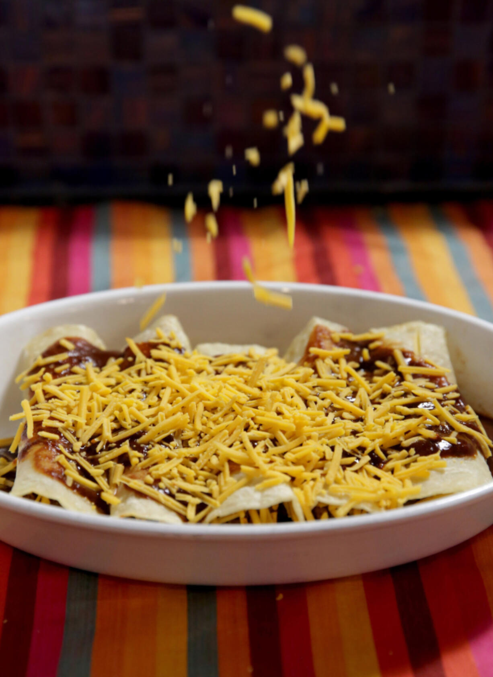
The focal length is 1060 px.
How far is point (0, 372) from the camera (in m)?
0.604
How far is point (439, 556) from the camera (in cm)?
52.8
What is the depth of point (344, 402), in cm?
55.8
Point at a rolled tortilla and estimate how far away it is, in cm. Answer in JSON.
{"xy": [126, 493], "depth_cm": 52.0}
